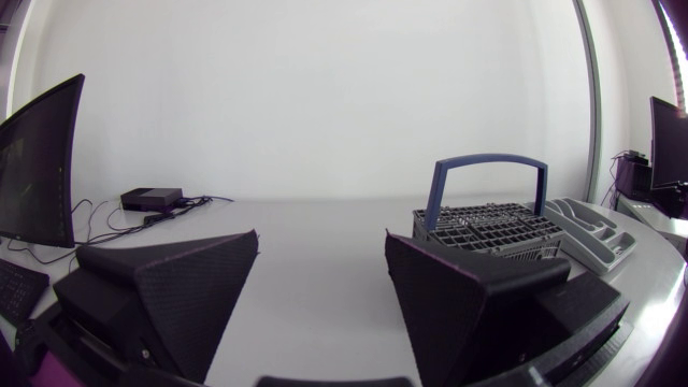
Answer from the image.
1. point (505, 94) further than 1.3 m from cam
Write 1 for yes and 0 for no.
0
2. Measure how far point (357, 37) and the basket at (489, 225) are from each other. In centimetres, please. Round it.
69 cm
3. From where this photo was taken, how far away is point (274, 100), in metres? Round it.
0.75 m
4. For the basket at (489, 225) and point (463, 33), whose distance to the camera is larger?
Point (463, 33)
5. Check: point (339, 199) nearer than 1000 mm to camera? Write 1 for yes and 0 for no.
1
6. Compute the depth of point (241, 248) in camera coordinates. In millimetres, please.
92 mm
